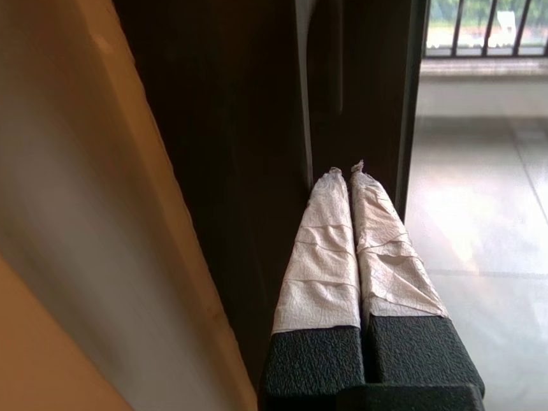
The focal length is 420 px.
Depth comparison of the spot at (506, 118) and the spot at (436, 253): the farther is the spot at (506, 118).
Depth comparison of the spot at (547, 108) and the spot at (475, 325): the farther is the spot at (547, 108).
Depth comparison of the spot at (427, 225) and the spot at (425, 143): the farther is the spot at (425, 143).
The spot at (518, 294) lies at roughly 124 centimetres from the camera.
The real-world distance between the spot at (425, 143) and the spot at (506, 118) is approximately 38 centimetres.
